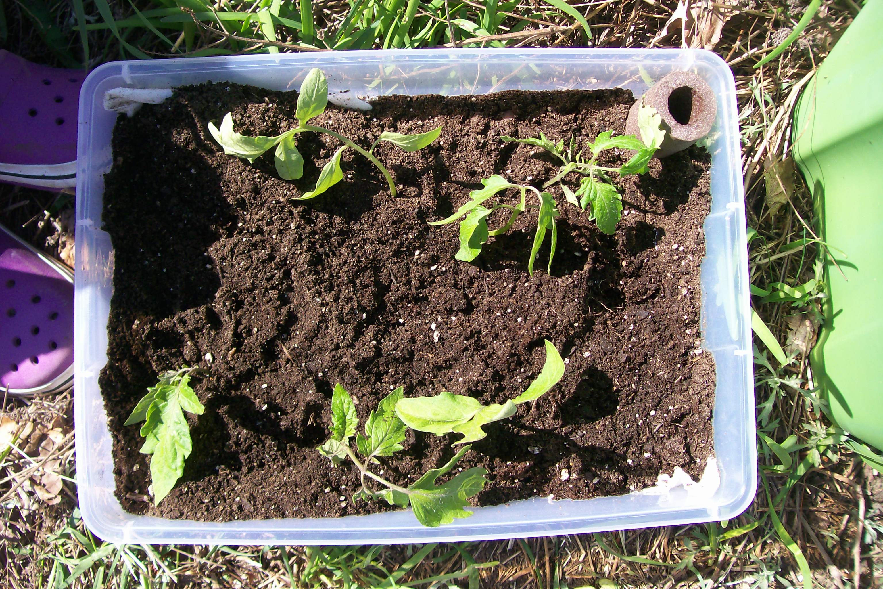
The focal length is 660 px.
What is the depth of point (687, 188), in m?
0.448
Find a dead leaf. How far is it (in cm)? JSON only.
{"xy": [779, 184], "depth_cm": 49.4}
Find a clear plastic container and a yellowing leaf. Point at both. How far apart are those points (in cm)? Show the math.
Clear plastic container: at (430, 80), depth ≈ 45.3 cm
Yellowing leaf: at (166, 427), depth ≈ 39.7 cm
Difference across the image ≈ 27.7 cm
Depth difference = 45.3 − 39.7 = 5.6 cm
Total distance = √(difference across the image² + depth difference²) = √(27.7² + 5.6²) = 28.3 cm
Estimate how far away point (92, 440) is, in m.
0.428
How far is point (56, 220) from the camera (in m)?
0.519
